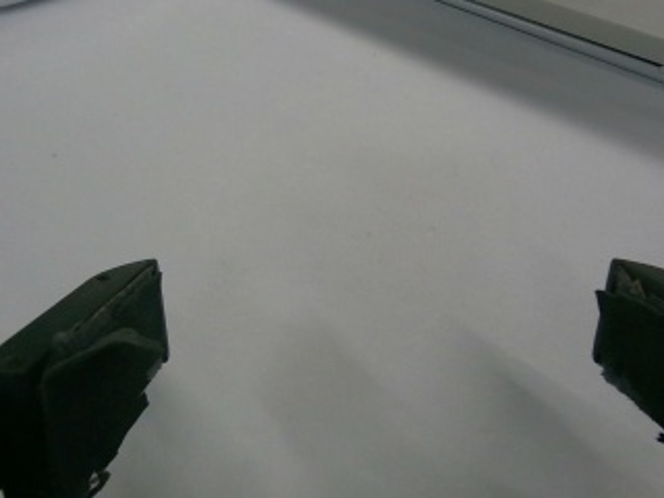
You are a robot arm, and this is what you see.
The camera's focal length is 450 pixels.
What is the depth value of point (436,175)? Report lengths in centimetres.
around 16cm
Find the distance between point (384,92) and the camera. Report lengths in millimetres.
around 186mm
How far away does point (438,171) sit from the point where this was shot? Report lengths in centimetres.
around 16cm
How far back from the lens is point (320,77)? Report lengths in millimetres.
around 195mm
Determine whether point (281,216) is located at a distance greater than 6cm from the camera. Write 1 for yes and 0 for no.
1
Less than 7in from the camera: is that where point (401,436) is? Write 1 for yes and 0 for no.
1
